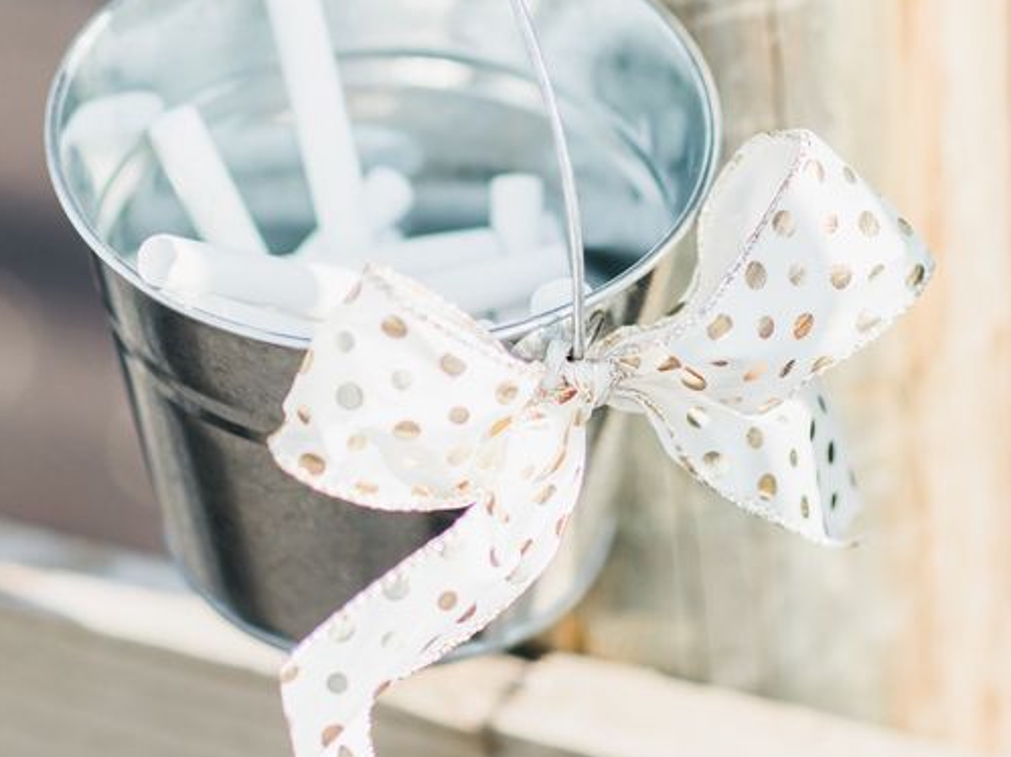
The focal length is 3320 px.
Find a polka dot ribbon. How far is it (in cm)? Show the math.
Position in the image: (531, 428)
Edge pixels: (282, 670), (890, 209)
Size in the image = sqrt((890 - 282)^2 + (670 - 209)^2) = 763 px
True size: about 13.5 cm
Distance from the camera = focal length * true size / size in the image = 3320 * 13.5 / 763 = 58.7 cm
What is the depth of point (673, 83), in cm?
66.7
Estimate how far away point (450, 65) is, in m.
0.724
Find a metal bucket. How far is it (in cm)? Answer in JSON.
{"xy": [412, 122], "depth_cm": 73.5}
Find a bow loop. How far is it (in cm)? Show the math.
Position in the image: (402, 401)
Edge pixels: (270, 440), (539, 365)
Size in the image = sqrt((539 - 270)^2 + (440 - 365)^2) = 279 px
True size: about 4.8 cm
Distance from the camera = focal length * true size / size in the image = 3320 * 4.8 / 279 = 57.1 cm
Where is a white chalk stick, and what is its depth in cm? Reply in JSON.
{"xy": [317, 100], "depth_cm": 69.7}
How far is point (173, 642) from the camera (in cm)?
78.5
